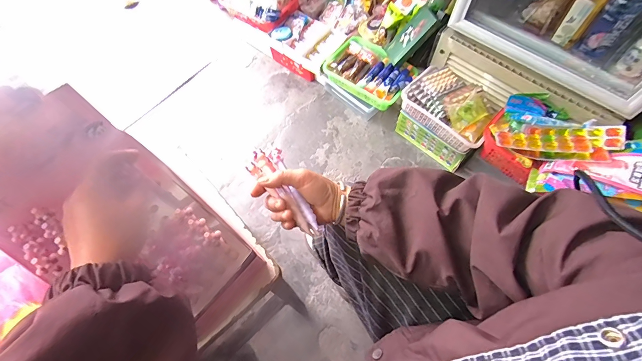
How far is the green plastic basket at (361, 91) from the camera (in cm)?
107.9
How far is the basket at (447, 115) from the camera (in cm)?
97.0
